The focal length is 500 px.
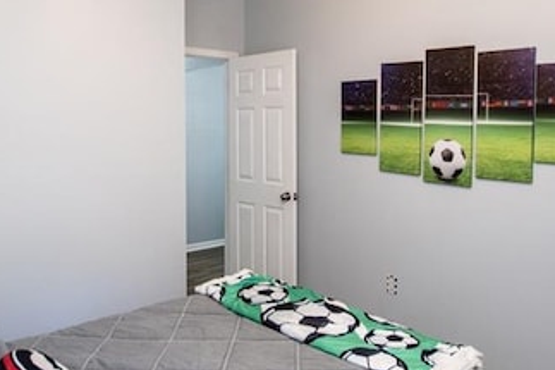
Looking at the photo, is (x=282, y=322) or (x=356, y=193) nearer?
(x=282, y=322)

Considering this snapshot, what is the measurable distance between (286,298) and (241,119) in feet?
6.96

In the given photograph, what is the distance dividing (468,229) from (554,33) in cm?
112

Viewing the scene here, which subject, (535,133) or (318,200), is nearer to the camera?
(535,133)

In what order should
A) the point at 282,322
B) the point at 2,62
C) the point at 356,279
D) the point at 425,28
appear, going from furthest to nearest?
the point at 356,279 > the point at 425,28 > the point at 2,62 > the point at 282,322

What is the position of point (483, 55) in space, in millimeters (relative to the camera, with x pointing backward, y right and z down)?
(-2691, 1110, -703)

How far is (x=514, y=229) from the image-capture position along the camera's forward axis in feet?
8.82

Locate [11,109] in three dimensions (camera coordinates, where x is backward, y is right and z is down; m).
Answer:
(-2.51, -1.36, -0.39)

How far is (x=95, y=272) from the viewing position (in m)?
2.89

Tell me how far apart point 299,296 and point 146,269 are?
1.21 metres

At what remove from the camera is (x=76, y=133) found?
8.99 feet

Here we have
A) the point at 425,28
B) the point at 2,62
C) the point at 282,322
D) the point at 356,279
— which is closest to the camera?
the point at 282,322

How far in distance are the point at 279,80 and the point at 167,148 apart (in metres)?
1.06

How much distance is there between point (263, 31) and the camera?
3996 millimetres

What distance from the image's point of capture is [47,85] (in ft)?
8.55

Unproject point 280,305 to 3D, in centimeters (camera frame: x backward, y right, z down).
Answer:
(-218, 1, 49)

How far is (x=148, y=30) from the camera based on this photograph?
9.72 feet

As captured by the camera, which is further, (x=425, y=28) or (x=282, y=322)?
(x=425, y=28)

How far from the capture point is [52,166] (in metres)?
2.67

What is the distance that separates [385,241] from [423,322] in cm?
52

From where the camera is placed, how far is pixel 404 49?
121 inches

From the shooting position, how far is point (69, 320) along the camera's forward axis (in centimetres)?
284

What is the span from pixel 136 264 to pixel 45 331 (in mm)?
582
